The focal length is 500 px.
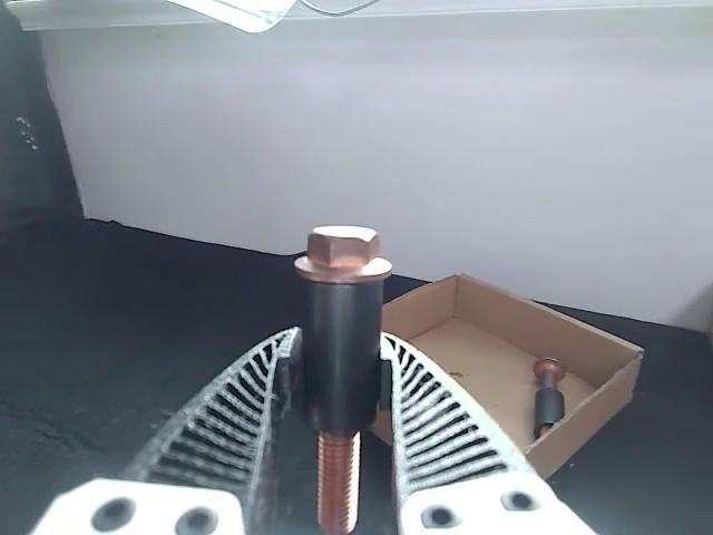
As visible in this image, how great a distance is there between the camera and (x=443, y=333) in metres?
0.426

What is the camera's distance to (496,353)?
39.6cm

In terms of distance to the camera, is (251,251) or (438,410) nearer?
(438,410)

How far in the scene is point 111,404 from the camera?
35.1 centimetres

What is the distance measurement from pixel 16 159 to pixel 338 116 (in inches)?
18.37

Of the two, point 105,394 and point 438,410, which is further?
point 105,394

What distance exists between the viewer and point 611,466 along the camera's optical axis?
0.292 metres

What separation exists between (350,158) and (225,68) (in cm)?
17.6

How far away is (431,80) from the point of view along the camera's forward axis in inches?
18.16

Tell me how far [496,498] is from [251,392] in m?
0.052

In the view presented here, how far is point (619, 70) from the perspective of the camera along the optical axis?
393 millimetres

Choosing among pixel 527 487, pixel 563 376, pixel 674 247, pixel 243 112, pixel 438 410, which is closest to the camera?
pixel 527 487

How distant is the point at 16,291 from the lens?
1.727 feet

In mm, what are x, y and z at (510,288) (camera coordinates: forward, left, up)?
(500, -140, -20)

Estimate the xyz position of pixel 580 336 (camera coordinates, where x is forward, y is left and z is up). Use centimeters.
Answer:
(35.8, -15.0, -4.8)

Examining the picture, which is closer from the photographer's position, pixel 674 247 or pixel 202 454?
pixel 202 454

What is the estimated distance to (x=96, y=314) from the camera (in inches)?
18.71

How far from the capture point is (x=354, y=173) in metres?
0.531

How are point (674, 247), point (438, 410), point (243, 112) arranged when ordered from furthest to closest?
1. point (243, 112)
2. point (674, 247)
3. point (438, 410)

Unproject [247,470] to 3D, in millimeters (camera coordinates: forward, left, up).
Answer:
(86, 21, -35)

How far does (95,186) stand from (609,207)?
0.673 m

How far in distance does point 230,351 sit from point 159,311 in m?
0.112

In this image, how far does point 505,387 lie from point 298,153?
1.104 feet
